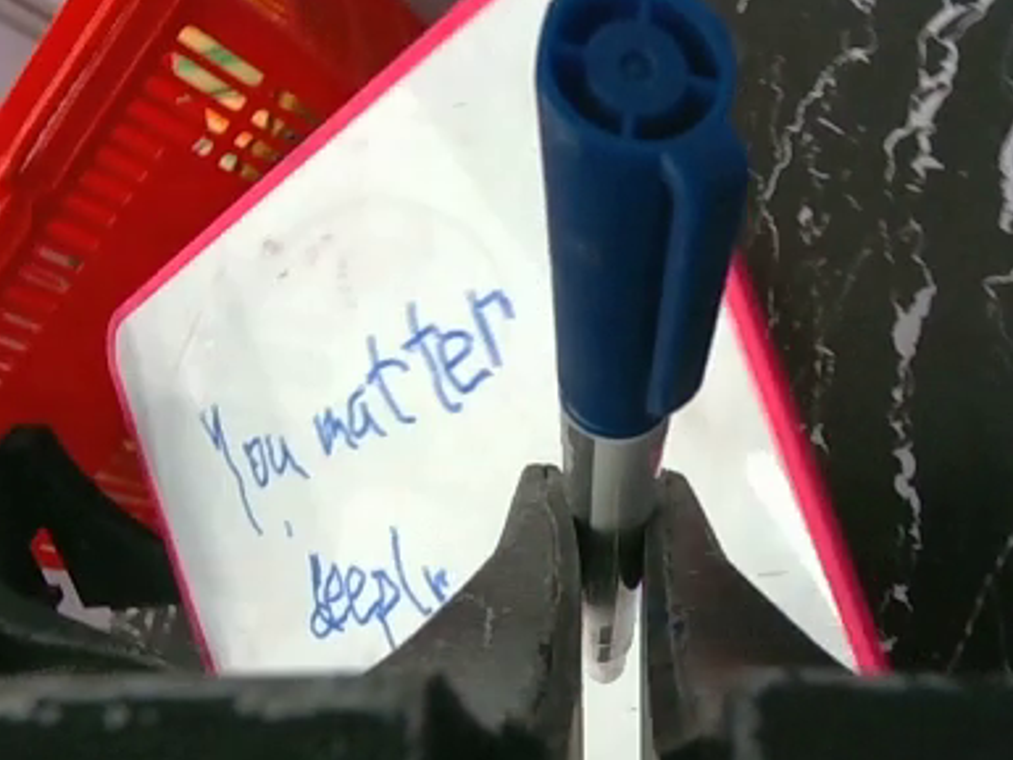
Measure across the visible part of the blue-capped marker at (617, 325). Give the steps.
Real size ≈ 1.4 cm
Opposite edges: (557, 330), (717, 318)
Size in the image = √((717 − 557)² + (330 − 318)²) = 160 px
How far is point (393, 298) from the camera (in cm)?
32.8
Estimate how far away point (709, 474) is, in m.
0.27
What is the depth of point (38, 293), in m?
0.53
